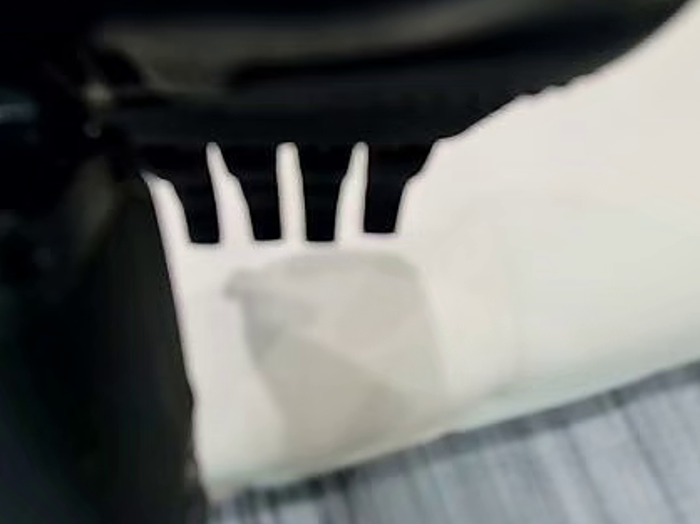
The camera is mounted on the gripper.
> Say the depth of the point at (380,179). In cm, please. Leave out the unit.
13.7
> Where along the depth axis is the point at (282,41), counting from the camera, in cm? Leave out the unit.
5.2
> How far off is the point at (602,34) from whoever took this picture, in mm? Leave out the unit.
69
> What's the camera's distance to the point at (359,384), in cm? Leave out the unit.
21.6
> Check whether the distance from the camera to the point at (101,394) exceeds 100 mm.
no
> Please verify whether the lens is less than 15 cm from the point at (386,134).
yes
